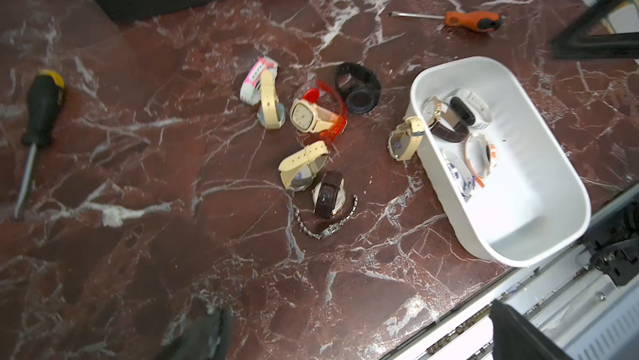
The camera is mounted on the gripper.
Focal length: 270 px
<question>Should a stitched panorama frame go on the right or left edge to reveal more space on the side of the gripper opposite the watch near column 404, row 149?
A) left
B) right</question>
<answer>A</answer>
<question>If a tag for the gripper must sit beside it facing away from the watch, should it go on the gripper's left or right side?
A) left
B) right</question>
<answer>A</answer>
